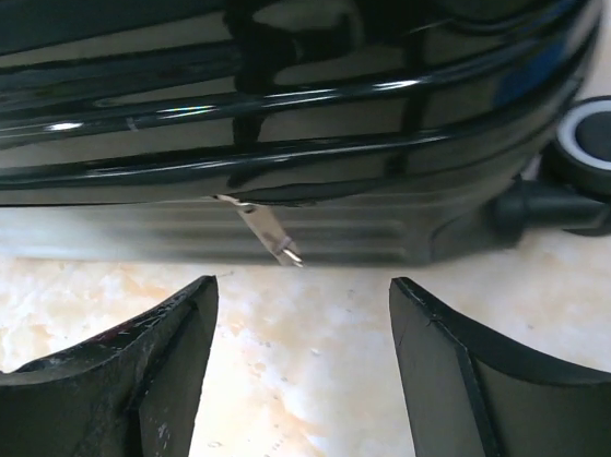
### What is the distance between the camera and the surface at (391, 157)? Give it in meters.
around 0.123 m

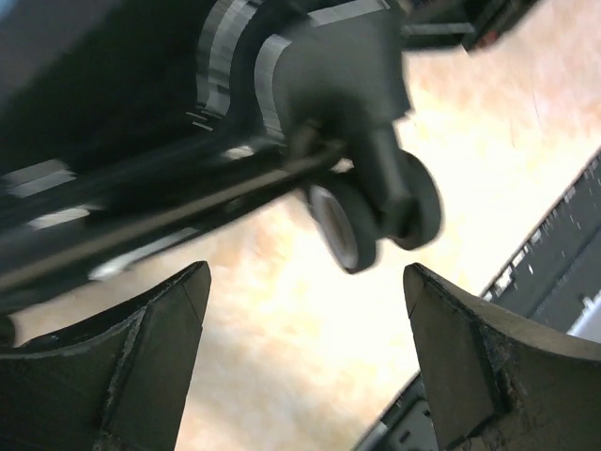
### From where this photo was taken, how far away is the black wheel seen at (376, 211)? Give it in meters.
around 0.174 m

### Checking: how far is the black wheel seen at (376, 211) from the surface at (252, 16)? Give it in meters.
around 0.097 m

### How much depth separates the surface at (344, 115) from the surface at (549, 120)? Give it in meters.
around 0.254 m

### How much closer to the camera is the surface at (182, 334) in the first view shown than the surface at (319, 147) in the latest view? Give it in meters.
0.054 m

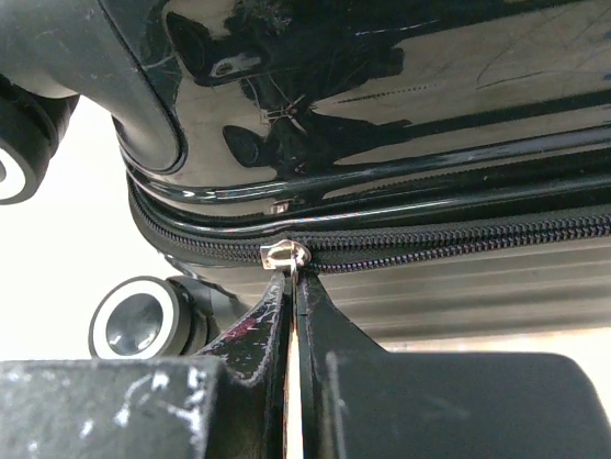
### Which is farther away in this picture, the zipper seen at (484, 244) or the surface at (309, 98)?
the zipper seen at (484, 244)

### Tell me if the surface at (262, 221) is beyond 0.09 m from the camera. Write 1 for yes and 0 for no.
1

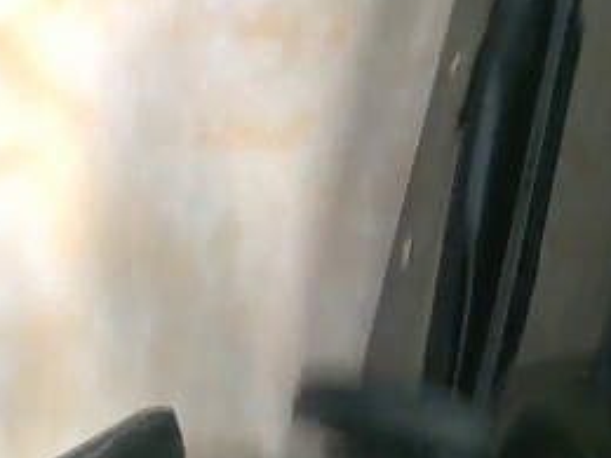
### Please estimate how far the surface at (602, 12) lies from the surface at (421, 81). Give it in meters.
around 0.218 m

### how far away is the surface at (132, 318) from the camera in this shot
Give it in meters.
around 0.394 m

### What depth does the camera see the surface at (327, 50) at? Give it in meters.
around 0.449 m

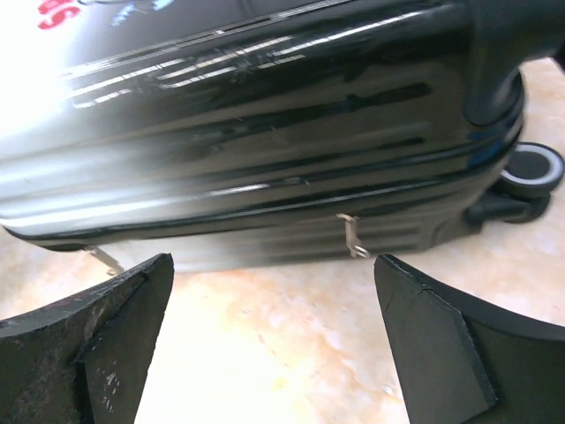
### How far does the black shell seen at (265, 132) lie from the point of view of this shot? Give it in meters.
around 0.175 m

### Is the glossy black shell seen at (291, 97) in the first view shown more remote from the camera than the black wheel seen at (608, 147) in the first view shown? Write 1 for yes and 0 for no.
0

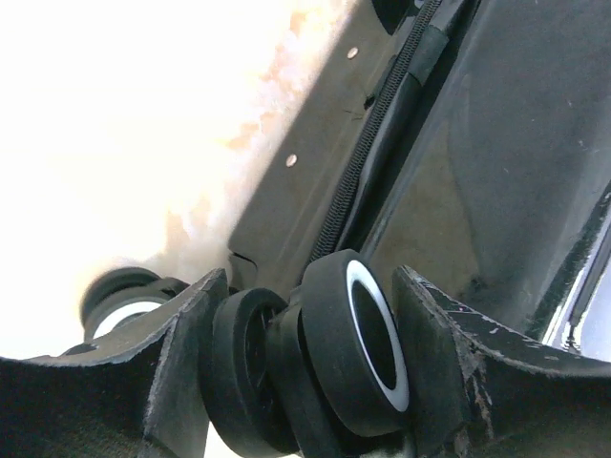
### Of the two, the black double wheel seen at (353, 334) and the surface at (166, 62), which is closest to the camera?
the black double wheel seen at (353, 334)

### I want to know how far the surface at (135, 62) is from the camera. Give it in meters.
around 0.222 m

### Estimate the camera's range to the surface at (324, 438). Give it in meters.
around 0.097 m

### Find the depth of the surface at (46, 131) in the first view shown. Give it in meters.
around 0.136 m

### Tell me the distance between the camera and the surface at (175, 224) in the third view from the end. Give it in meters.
around 0.409 m

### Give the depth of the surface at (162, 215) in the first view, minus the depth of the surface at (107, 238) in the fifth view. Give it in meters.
-0.059 m

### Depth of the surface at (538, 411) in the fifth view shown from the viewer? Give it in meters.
around 0.062 m

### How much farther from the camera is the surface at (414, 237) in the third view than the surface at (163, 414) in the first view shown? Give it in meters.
0.041 m

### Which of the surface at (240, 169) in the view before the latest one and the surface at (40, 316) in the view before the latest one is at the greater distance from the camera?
the surface at (240, 169) in the view before the latest one

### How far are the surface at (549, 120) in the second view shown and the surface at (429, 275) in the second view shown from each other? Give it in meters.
around 0.390 m

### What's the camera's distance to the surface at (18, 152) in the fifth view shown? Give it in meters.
around 0.196 m

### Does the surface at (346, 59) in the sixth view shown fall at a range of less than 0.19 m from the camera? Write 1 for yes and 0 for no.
0

